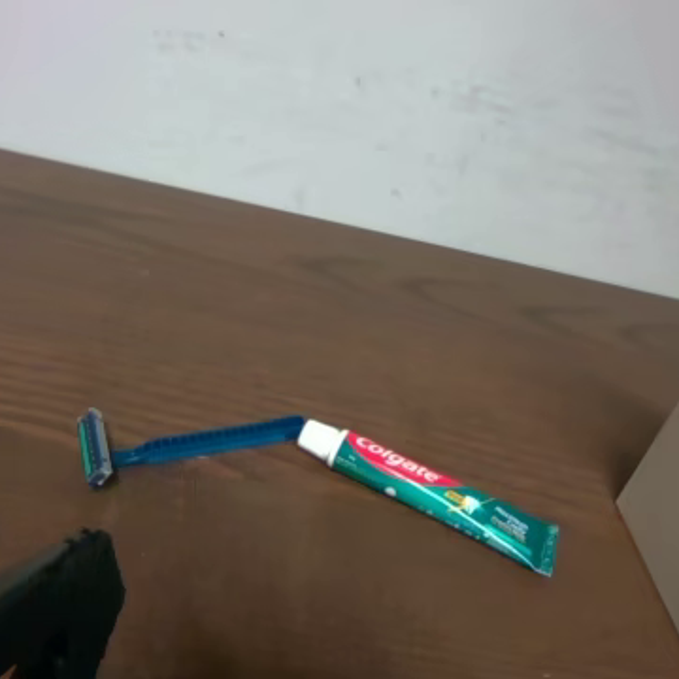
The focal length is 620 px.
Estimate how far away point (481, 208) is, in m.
0.603
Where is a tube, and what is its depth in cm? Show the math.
Pixel: (523, 536)
Edge pixels: (304, 427), (554, 552)
Apparent size = sqrt((554 - 304)^2 + (552 - 427)^2) = 280 px
Real size ≈ 14.5 cm
Distance from the camera = focal length * real size / apparent size = 620 * 14.5 / 280 = 32.1 cm
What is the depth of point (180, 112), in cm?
55.7
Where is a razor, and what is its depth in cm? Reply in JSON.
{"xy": [195, 444], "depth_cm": 31.9}
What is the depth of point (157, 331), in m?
0.401
